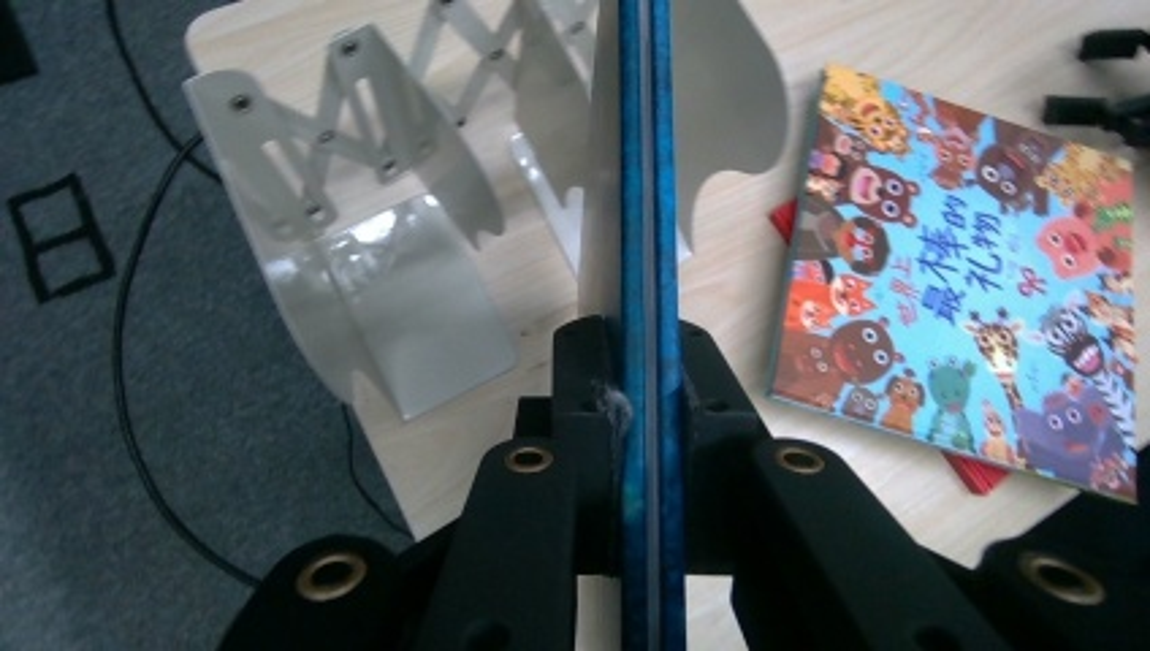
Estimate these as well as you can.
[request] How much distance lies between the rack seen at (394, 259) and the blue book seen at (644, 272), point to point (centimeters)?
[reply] 34.1 centimeters or so.
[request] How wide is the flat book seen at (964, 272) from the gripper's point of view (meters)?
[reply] Just about 0.260 meters.
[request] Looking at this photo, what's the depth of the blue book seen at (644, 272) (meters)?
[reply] Approximately 0.086 meters.
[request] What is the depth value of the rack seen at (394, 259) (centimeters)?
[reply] 39.8 centimeters, roughly.
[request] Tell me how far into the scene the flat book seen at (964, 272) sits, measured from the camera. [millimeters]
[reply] The flat book seen at (964, 272) sits about 415 millimeters away.
